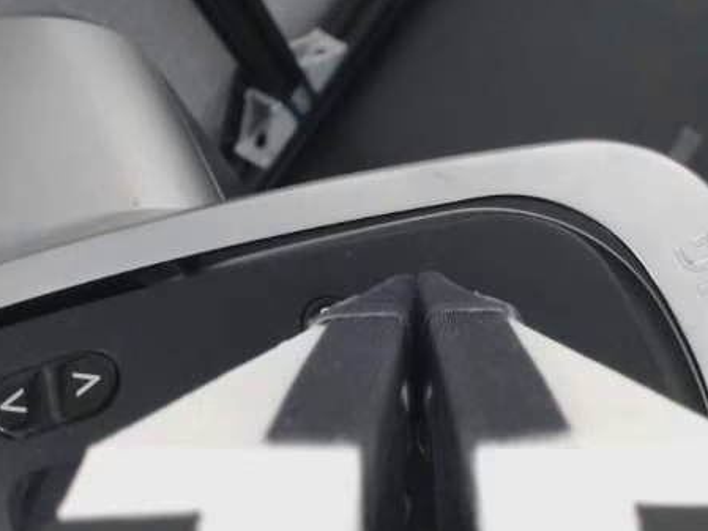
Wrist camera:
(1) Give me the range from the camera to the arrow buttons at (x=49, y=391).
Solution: 0.167 m
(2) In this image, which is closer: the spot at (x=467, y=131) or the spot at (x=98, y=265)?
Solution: The spot at (x=98, y=265)
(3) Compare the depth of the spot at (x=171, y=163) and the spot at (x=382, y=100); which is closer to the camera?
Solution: The spot at (x=171, y=163)
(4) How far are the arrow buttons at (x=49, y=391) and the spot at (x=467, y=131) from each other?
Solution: 0.350 m
